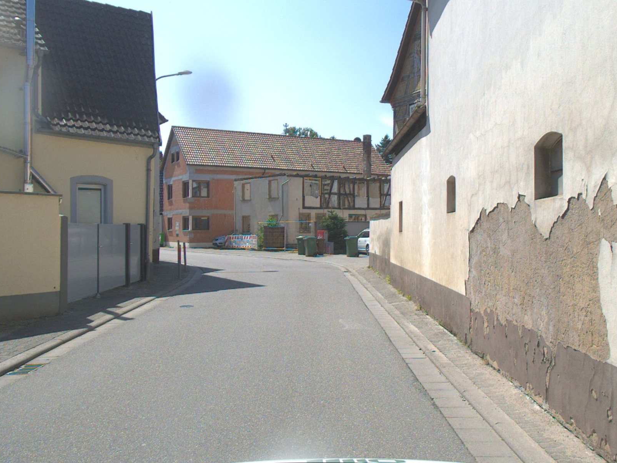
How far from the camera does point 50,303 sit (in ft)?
37.3

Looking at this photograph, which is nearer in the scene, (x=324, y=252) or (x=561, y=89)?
(x=561, y=89)

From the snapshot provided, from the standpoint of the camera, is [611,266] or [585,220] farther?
[585,220]

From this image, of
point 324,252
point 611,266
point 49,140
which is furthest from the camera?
point 324,252

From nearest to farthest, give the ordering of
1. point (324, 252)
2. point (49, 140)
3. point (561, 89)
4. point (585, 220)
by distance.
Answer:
1. point (585, 220)
2. point (561, 89)
3. point (49, 140)
4. point (324, 252)

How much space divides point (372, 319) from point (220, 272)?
39.2 feet

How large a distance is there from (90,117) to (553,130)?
598 inches

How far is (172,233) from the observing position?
193 ft

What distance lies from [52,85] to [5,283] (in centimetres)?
897

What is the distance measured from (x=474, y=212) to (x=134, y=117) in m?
13.4

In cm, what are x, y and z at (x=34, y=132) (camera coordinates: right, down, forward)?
(-715, -246, 1641)

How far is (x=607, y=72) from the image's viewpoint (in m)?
3.95

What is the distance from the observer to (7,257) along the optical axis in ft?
35.0

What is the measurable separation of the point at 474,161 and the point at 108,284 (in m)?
10.2

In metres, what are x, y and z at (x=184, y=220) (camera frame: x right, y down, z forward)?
(-11.10, -0.97, 56.17)

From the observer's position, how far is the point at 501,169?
6.35 meters

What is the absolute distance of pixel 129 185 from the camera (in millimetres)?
18029

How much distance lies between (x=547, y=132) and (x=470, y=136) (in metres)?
2.65

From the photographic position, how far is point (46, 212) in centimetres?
1128

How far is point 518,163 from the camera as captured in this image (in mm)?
5792

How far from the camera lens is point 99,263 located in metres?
14.3

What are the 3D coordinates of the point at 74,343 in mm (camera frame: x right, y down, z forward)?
(-3338, 1526, 8986)

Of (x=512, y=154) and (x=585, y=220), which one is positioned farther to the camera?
(x=512, y=154)
